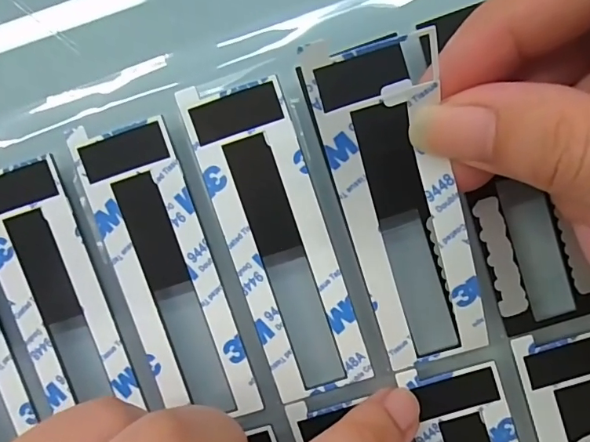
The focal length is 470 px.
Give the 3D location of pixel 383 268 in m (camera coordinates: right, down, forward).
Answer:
(0.023, 0.013, 0.125)

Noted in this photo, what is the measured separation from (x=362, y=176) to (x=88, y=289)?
0.271ft

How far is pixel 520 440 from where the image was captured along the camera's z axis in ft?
0.436

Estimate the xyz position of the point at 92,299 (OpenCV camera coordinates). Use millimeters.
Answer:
(-57, 22, 133)

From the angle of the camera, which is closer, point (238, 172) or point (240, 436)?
point (240, 436)

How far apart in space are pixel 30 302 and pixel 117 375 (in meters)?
0.032

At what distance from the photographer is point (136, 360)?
136 mm

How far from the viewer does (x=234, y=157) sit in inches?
5.02

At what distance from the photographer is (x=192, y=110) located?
4.96 inches

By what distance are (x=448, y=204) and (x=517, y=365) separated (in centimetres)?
5.3

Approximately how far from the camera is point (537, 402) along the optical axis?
0.131m

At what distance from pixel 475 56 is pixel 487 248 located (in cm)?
5.4

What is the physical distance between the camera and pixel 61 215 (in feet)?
0.428

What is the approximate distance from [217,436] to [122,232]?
0.205ft

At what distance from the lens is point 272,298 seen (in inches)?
5.17

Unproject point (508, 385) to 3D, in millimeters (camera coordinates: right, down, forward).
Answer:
(60, 46, 131)

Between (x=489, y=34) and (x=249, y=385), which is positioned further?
(x=249, y=385)

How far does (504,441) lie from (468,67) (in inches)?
4.06

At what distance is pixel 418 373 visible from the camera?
0.432 feet

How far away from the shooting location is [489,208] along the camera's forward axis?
0.413 ft

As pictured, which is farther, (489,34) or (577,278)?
(577,278)
